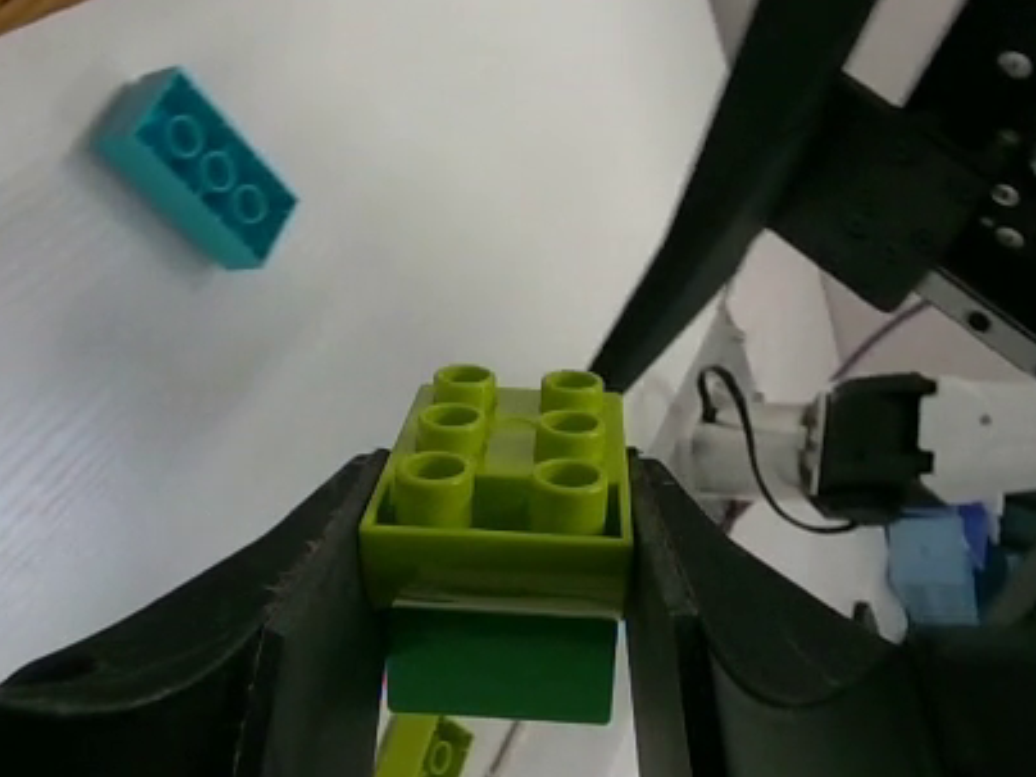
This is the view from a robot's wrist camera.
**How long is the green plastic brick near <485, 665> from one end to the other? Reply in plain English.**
Approximately 29mm.

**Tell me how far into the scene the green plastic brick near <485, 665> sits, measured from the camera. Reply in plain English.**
Approximately 126mm.

